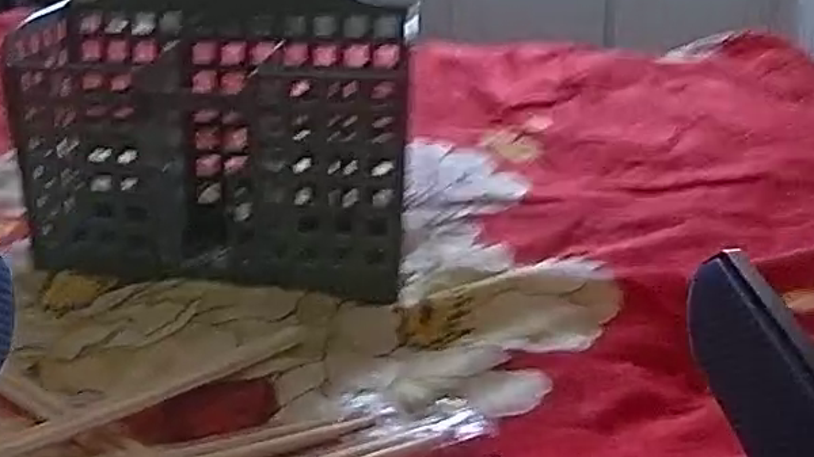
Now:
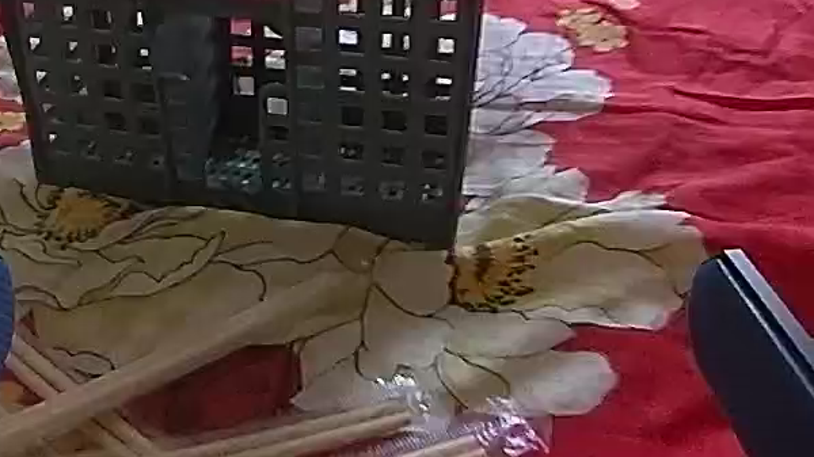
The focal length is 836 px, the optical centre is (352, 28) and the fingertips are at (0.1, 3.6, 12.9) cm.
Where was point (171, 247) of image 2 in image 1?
[156, 310]
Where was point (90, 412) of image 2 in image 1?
[87, 427]
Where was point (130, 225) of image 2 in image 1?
[120, 295]
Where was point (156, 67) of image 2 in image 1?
[142, 158]
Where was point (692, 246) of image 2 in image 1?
[606, 286]
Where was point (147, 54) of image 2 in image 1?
[133, 150]
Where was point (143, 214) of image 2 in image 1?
[130, 287]
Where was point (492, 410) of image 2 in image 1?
[444, 409]
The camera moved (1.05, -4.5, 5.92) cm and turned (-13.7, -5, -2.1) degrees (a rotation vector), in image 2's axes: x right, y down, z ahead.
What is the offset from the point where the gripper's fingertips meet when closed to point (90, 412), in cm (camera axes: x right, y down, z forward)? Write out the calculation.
In image 1: (87, 427)
Lens distortion: large, but it mostly cancels out here
Corrected for the turn = (87, 427) rotated by (13.7, 5, 2.1) degrees = (173, 189)
Disparity in y = 189 - 412 = -223 px
Pixels from centre = 189 - 28 = 161 px
Depth = (focal length * move down - pixels from centre * move ahead) / disparity = (836 * (-4.5) - 161 * 5.92) / (-223) = (-3762 - 953.12) / (-223) = -4715.12 / (-223) = 21.1 cm
Right of the camera ~ -7.4 cm
Down from the camera ~ 10.9 cm
From the fingertips = (right, down, depth) - fingertips = (-7.4, 10.9, 21.1) - (0.1, 3.6, 12.9) = (-7.5, 7.3, 8.2) cm
Would closing now pinch that exact spot? no
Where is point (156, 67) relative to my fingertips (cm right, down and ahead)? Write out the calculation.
In image 1: (142, 158)
Lens distortion: small
Corrected for the turn = (142, 158) rotated by (13.7, 5, 2.1) degrees = (219, -50)
Disparity in y = -50 - 67 = -117 px
Pixels from centre = -50 - 28 = -78 px
Depth = (focal length * move down - pixels from centre * move ahead) / disparity = (836 * (-4.5) - (-78) * 5.92) / (-117) = (-3762 - (-461.76)) / (-117) = -3300.24 / (-117) = 28.2 cm
Right of the camera = (x - centre x) * depth / focal length = (156 - 352) * 28.2 / 836 = -6.6 cm
Down from the camera = (y - centre y) * depth / focal length = (67 - 28) * 28.2 / 836 = 1.3 cm
From the fingertips = (right, down, depth) - fingertips = (-6.6, 1.3, 28.2) - (0.1, 3.6, 12.9) = (-6.7, -2.3, 15.3) cm
Would closing now pinch that exact spot? no
